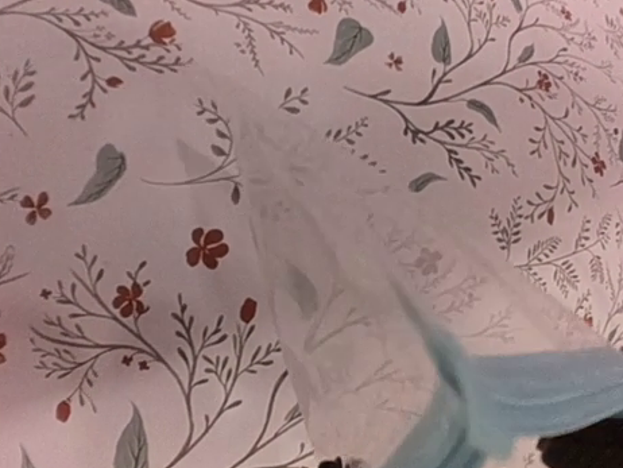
What's the z-distance of pixel (440, 8) from the camera? In centimeters, please. A rough figure will do. Just the number. -> 24
what is distance of pixel (526, 281) to the camera
In centimeters, please. A rough figure will do. Just the number. -> 24
Give the depth of pixel (548, 298) relative to the camera. In centimeters, please. A rough figure will do. Just the number. -> 25
Along the viewing direction, how far away is pixel (331, 107)? In centimeters, please. A rough figure will do. Just the number. -> 20
